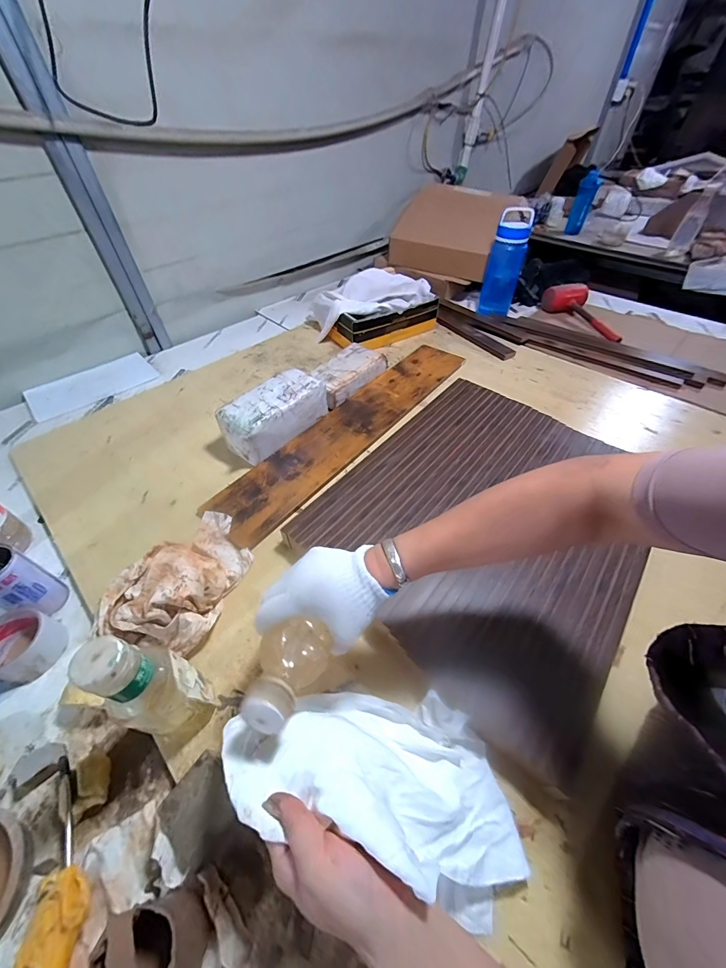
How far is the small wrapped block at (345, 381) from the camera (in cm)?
86.1
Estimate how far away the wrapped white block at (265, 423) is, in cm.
73.1
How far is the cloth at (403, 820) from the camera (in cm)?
33.0
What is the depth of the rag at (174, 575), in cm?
51.2
